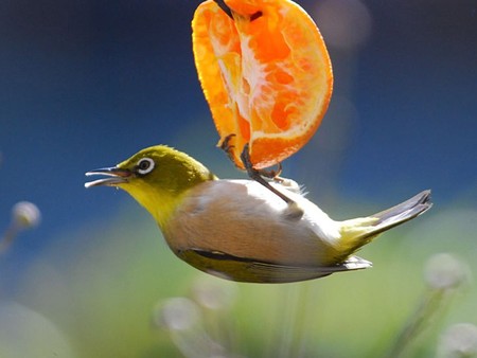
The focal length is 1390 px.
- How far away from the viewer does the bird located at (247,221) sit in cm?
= 43
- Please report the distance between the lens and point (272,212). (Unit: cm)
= 43
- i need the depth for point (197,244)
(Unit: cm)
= 44
